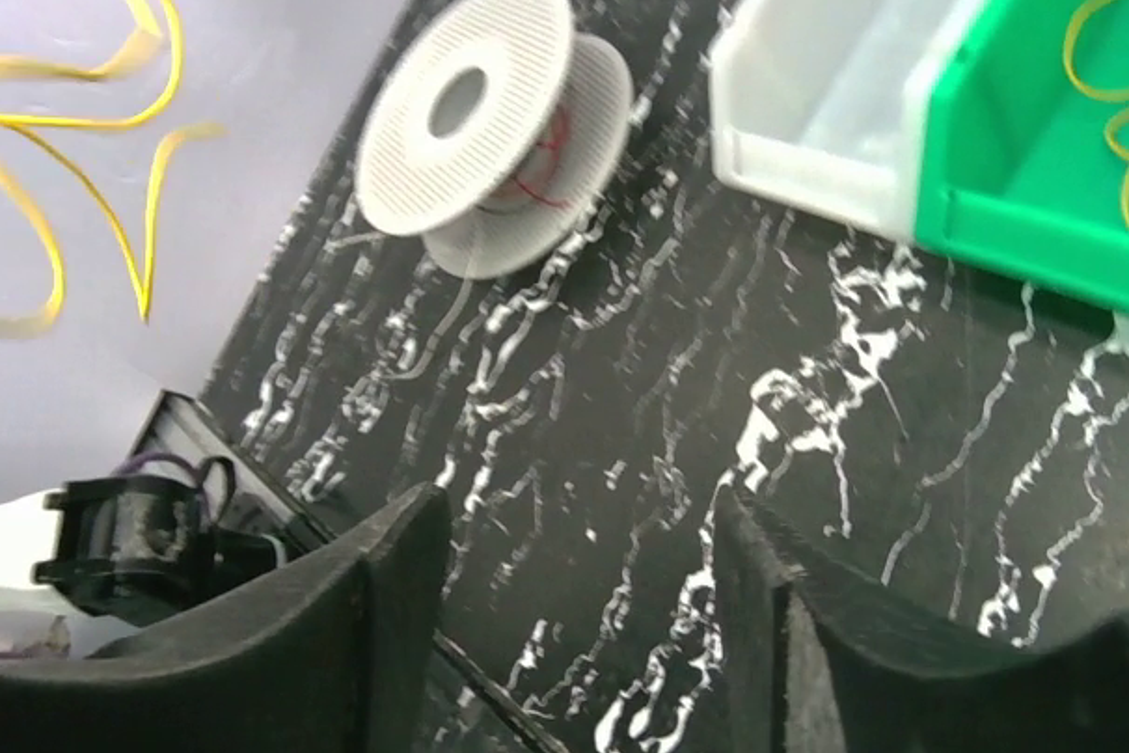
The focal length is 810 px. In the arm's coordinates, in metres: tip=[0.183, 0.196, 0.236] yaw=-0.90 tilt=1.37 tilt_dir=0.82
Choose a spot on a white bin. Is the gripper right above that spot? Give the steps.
White bin: at (835, 45)
Spot straight below the gripper: (942, 652)
Offset right in the picture ≈ 0.008 m (measured parallel to the ground, though from here the point appears left of the landing spot)
Offset up in the picture ≈ 0.306 m
Picture right, in the arm's axes = (cos(yaw), sin(yaw)) = (cos(-0.90), sin(-0.90)) = (0.622, -0.783)
Picture up, in the arm's axes = (-sin(yaw), cos(yaw)) = (0.783, 0.622)
Move = offset right × picture right + offset up × picture up = 0.008 × (0.622, -0.783) + 0.306 × (0.783, 0.622) = (0.245, 0.184) m
New position = tip + move = (0.183, 0.196) + (0.245, 0.184) = (0.428, 0.380) m
Length of the move = √(0.245² + 0.184²) = 0.306 m
Lined up (within 0.02 m)? 0.306 ≥ 0.02, so no
